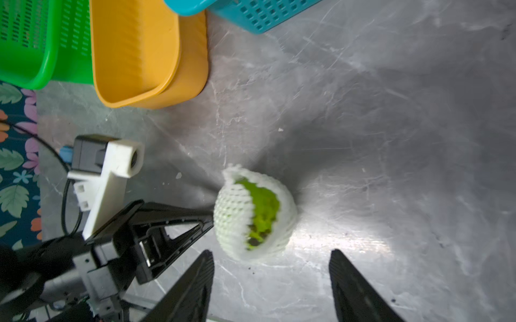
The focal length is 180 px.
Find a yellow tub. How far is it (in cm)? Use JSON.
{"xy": [149, 45], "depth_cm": 30.6}
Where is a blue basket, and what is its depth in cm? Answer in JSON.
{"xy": [257, 15], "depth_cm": 18.8}
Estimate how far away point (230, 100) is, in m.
0.25
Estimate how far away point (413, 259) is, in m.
0.17
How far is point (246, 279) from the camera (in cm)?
24.0
